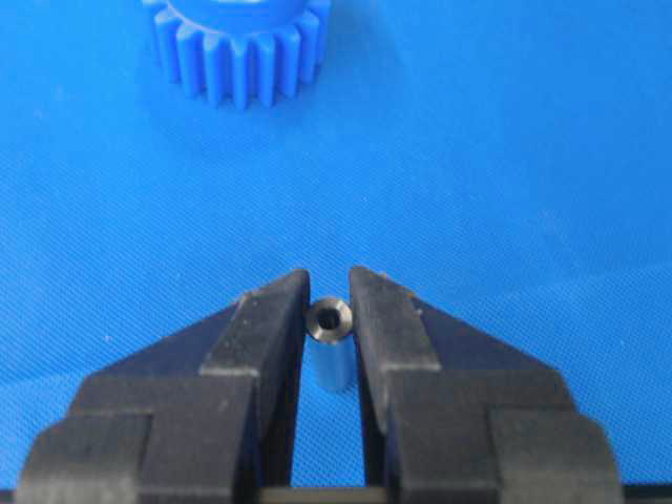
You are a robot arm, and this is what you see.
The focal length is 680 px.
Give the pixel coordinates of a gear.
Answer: <236, 47>
